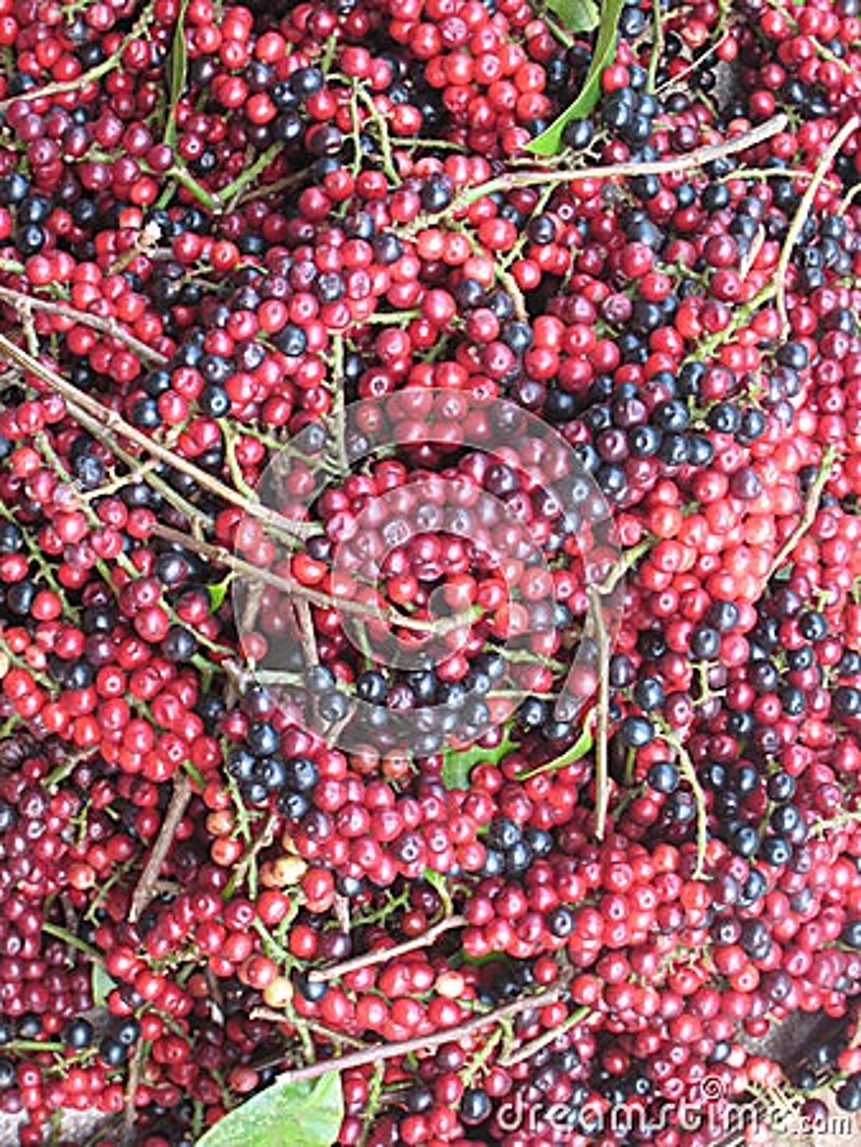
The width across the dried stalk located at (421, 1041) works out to 0.3 cm.
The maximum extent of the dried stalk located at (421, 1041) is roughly 6.6 cm.
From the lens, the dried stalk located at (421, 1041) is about 52.9 cm away.
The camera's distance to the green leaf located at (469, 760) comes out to 53.9 cm.
